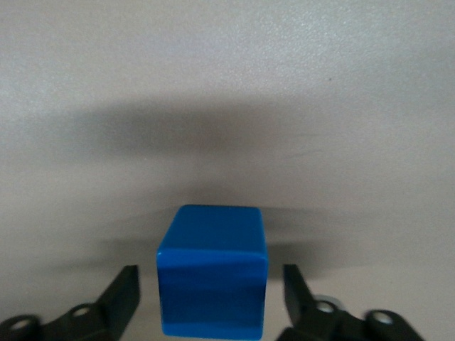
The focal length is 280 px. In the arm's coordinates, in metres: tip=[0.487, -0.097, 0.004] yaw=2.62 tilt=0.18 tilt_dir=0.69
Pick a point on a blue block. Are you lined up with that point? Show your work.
Blue block: at (212, 262)
Where the gripper would land: (211, 271)
Gap right in the image ≈ 0.005 m
Gap up in the image ≈ 0.028 m
Image right, in the arm's axes = (cos(yaw), sin(yaw)) = (cos(2.62), sin(2.62)) = (-0.867, 0.498)
Image up, in the arm's axes = (-sin(yaw), cos(yaw)) = (-0.498, -0.867)
Move = gap right × image right + gap up × image up = 0.005 × (-0.867, 0.498) + 0.028 × (-0.498, -0.867) = (-0.018, -0.022) m
New position = tip + move = (0.487, -0.097) + (-0.018, -0.022) = (0.469, -0.119) m
Distance to move = √((-0.018)² + (-0.022)²) = 0.028 m
Lined up (within 0.02 m)? 0.028 ≥ 0.02, so no
